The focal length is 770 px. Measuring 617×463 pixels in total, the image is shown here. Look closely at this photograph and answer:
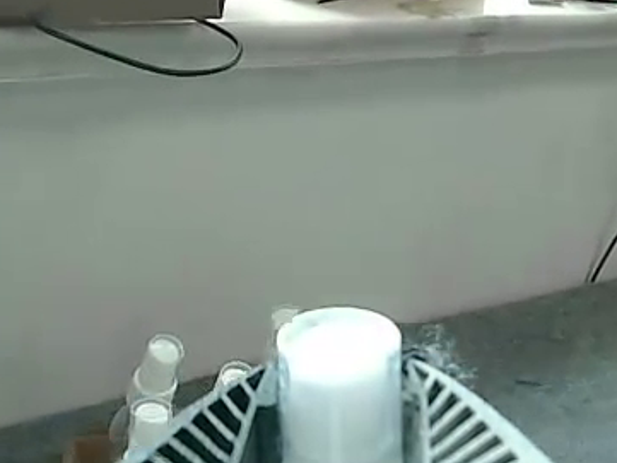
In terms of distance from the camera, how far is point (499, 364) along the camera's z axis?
609 millimetres

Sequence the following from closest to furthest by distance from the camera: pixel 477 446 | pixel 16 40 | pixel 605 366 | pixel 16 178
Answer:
pixel 477 446
pixel 16 40
pixel 16 178
pixel 605 366

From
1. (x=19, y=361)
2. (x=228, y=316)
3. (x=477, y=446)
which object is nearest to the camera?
(x=477, y=446)

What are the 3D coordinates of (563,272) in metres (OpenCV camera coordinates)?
(0.238, 0.038, 0.717)

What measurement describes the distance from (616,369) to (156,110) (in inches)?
16.40

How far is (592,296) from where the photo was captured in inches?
28.27

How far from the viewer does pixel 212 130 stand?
47.4cm

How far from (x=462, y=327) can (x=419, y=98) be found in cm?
21.6

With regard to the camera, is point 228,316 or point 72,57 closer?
point 72,57

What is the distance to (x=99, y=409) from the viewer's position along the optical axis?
1.745 feet

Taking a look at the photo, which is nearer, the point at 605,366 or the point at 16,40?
the point at 16,40

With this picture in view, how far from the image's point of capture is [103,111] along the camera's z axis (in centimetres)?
43.6

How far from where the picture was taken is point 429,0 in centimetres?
50.5

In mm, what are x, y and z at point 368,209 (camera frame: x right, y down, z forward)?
(44, -16, 566)

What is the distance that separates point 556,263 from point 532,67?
21.1 centimetres

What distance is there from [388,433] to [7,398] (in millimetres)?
431

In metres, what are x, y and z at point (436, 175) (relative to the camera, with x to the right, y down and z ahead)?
(0.096, -0.042, 0.581)

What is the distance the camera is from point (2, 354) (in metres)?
0.481

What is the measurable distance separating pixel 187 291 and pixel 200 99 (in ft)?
0.448

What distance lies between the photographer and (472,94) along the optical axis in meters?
0.558

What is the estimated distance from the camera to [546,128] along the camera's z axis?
0.612 metres

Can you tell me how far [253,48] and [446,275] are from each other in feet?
0.981

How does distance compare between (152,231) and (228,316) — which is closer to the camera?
(152,231)
